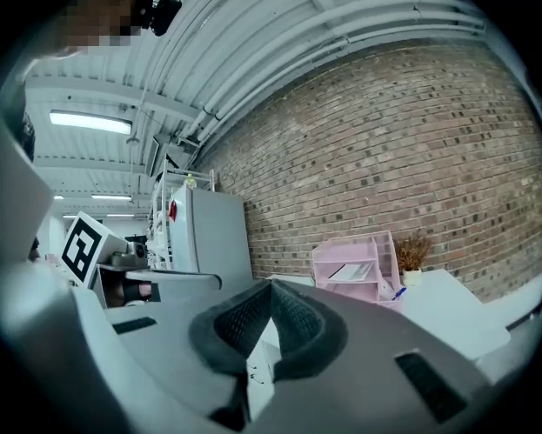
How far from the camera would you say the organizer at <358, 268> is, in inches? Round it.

19

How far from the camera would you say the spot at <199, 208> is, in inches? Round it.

33

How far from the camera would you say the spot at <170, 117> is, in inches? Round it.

54

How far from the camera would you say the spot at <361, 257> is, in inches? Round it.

15

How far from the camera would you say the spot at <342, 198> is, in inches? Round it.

30

